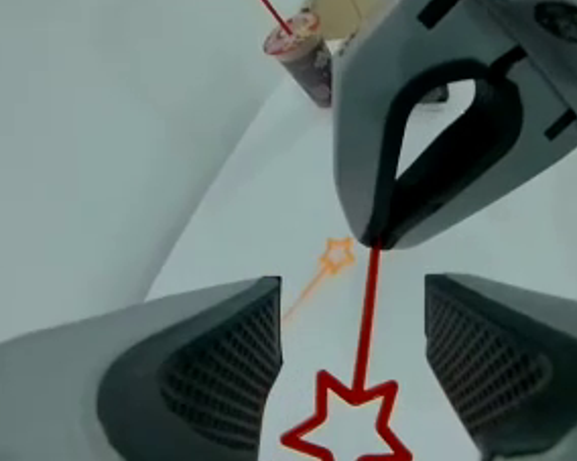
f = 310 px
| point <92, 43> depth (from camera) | 41 cm |
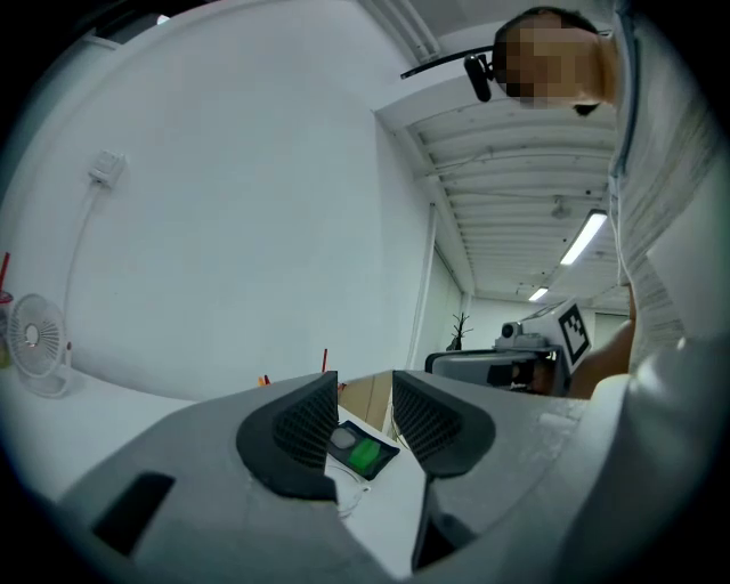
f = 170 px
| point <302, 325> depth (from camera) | 65 cm |
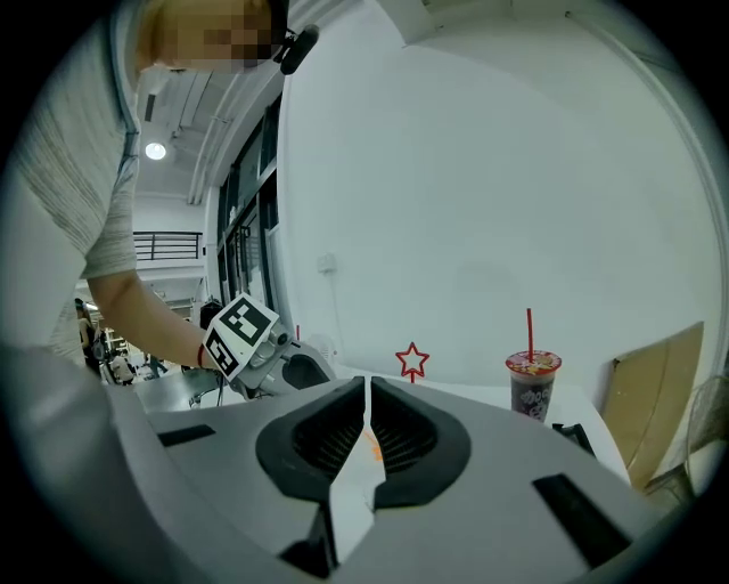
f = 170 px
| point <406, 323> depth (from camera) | 62 cm |
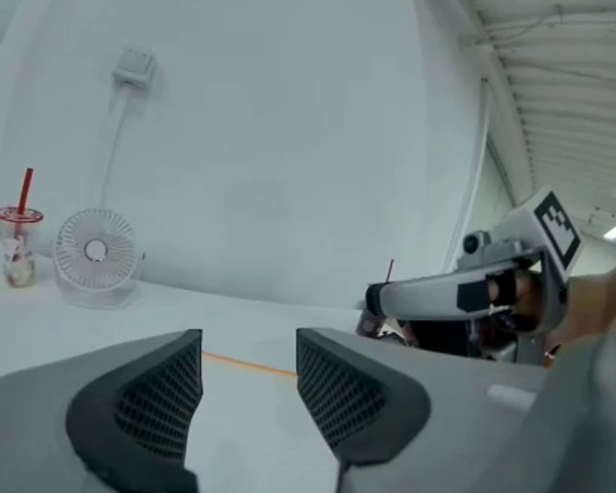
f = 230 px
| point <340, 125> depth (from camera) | 70 cm |
